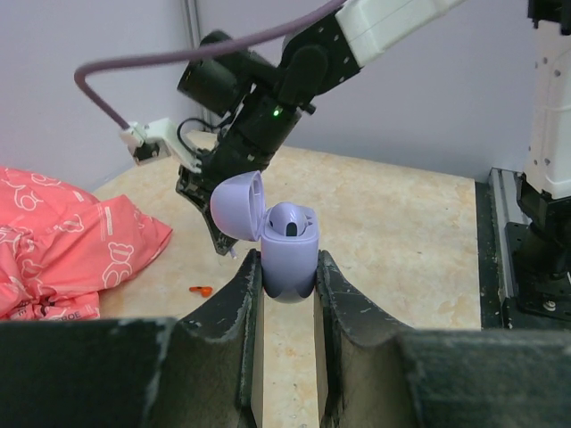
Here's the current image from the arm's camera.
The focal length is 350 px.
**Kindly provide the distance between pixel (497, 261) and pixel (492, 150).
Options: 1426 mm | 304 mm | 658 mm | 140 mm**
304 mm

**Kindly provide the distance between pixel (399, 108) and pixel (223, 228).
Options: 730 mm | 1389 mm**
730 mm

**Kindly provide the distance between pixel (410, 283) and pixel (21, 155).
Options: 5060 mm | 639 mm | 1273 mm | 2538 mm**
639 mm

